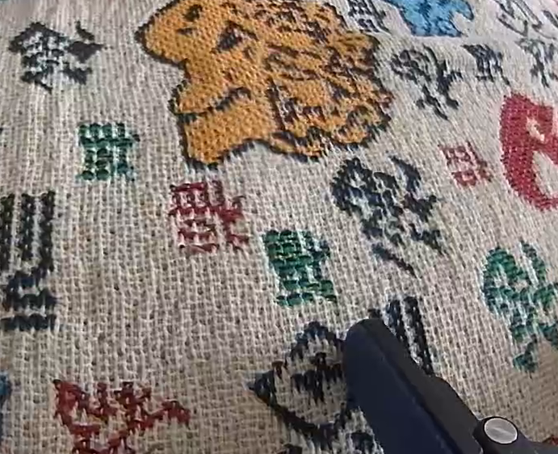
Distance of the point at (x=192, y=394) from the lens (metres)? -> 0.106 m
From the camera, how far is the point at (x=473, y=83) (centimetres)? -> 19.0 cm
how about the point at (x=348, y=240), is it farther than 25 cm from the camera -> no
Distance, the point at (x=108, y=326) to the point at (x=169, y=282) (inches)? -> 0.7 in
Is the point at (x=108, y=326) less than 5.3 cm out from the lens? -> no
